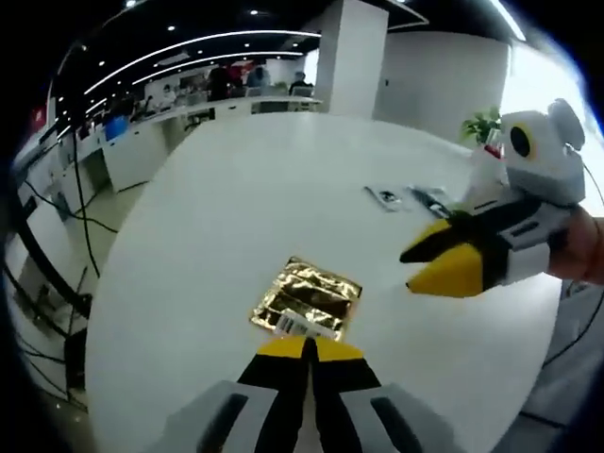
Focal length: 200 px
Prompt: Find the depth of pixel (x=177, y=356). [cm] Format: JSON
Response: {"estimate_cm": 9.8}

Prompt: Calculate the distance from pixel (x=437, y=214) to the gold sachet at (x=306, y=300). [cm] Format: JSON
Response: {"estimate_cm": 23.0}

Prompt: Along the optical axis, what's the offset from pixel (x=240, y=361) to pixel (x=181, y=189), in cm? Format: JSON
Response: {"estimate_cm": 14.2}

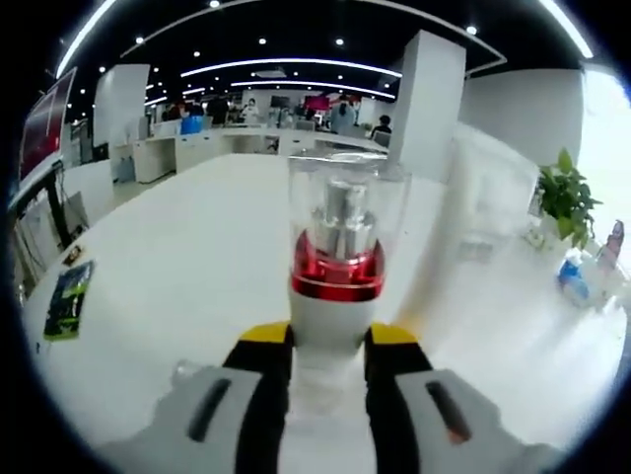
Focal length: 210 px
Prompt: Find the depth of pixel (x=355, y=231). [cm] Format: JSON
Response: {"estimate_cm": 7.4}

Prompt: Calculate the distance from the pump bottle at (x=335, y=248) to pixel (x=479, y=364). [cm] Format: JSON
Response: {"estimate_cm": 22.5}

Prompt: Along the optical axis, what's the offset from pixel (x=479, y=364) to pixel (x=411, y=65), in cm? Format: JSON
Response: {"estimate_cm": 169.9}

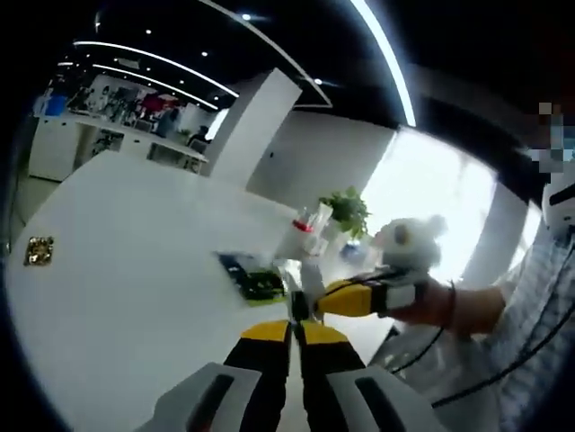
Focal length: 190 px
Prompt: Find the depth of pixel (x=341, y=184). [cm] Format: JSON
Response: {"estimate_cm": 261.9}

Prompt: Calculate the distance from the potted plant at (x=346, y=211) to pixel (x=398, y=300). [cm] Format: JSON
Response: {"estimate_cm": 105.2}

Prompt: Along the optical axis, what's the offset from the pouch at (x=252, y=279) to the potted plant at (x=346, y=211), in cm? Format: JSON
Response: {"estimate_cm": 81.1}

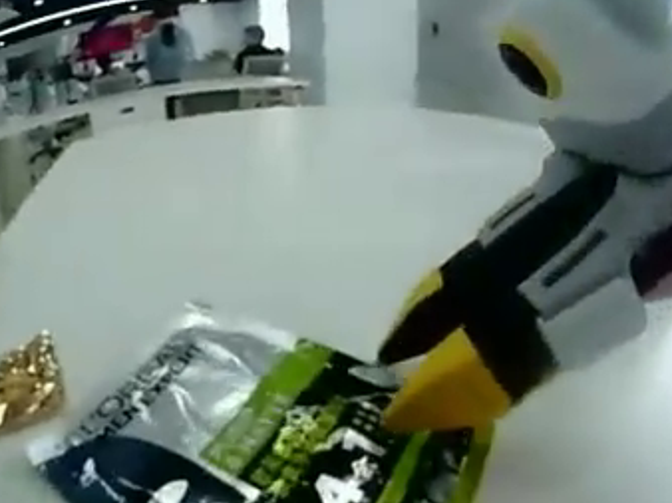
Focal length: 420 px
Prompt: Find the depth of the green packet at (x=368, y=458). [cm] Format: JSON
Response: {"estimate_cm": 13.9}

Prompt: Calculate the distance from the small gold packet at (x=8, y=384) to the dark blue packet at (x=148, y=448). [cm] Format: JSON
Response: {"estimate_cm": 9.6}

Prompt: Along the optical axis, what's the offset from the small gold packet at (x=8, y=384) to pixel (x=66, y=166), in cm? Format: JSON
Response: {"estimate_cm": 44.3}

